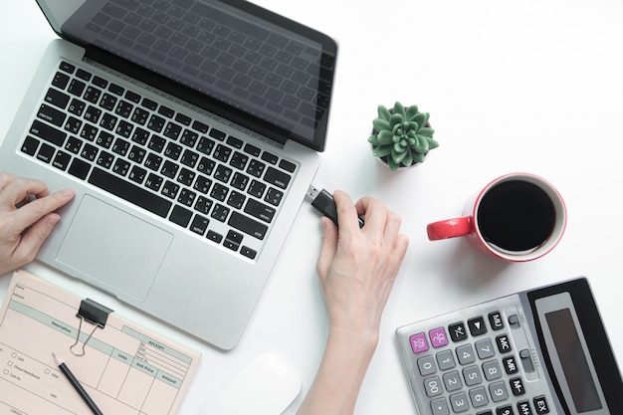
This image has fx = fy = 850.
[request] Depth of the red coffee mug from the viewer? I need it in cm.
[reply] 84.2 centimetres
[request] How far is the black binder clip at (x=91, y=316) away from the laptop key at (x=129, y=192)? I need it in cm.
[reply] 13.3 centimetres
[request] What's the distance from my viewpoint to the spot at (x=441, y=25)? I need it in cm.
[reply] 91.0 centimetres
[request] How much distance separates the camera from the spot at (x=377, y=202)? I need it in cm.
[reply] 87.2 centimetres
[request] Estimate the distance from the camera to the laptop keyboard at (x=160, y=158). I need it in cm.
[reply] 86.5 centimetres
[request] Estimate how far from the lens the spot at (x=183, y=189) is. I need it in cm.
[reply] 86.0 centimetres
